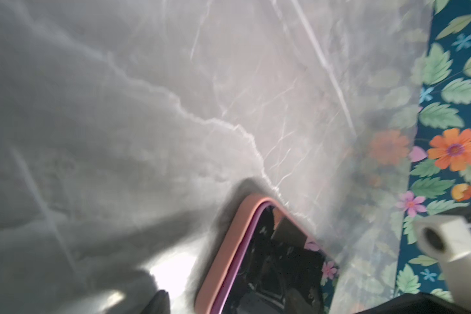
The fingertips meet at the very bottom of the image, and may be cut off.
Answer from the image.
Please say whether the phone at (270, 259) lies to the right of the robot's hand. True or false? True.
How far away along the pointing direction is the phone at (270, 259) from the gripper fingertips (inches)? Around 1.3 in.
